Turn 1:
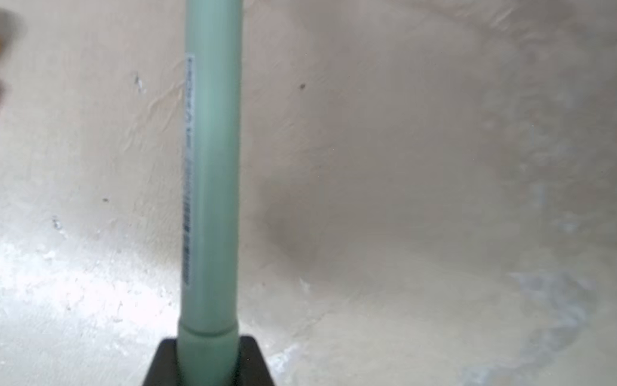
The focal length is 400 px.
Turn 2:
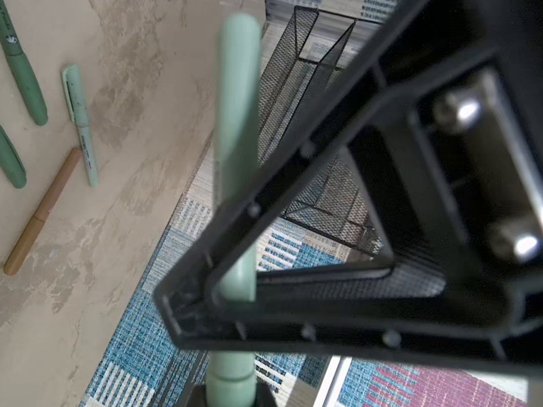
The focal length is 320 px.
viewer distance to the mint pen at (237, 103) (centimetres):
7.4
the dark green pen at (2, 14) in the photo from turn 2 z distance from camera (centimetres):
21.6
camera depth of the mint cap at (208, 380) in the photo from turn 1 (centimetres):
7.9
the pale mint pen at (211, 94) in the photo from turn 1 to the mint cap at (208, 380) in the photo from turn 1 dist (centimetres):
5.0
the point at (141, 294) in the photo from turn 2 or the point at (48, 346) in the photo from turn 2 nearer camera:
point at (48, 346) in the photo from turn 2
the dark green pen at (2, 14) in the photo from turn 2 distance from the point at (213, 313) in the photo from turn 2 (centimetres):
27.8
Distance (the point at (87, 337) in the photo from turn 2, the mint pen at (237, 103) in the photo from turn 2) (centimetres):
53.7
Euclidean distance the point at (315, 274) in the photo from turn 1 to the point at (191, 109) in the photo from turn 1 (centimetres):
9.0
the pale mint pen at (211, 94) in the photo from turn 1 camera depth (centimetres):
7.0
